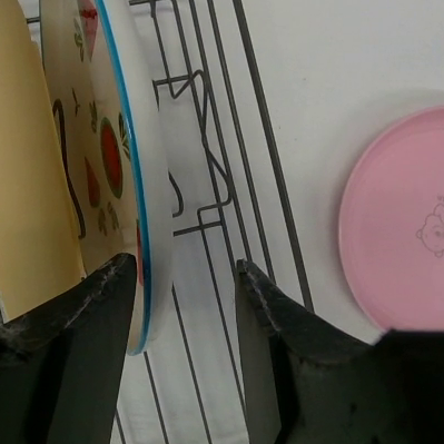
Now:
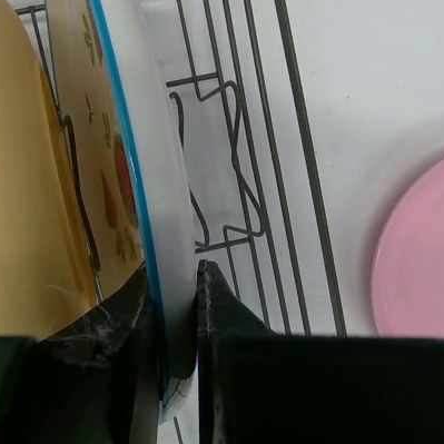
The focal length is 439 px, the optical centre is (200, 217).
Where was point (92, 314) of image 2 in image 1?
on the gripper
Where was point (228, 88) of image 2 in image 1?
[197, 77]
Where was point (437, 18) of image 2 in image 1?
[375, 12]
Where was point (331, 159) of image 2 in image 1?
[294, 133]
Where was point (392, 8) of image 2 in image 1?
[336, 4]
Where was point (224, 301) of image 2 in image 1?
on the gripper
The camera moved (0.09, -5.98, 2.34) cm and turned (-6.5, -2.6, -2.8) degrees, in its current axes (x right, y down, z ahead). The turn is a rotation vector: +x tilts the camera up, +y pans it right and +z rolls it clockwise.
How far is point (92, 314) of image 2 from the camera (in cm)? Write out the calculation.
In image 1: it moves with the camera, so can't triangulate
Depth by eye: about 9.2 cm
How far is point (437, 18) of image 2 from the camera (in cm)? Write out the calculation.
In image 1: (375, 12)
Lens distortion: small
Corrected for the turn = (375, 12) rotated by (6.5, 2.6, 2.8) degrees = (422, -47)
Shift in y = -47 - 18 = -65 px
Pixels from centre = -47 - 217 = -264 px
Depth = (focal length * move down - pixels from centre * move ahead) / shift = (439 * (-5.98) - (-264) * 2.34) / (-65) = (-2625.22 - (-617.76)) / (-65) = -2007.46 / (-65) = 30.9 cm
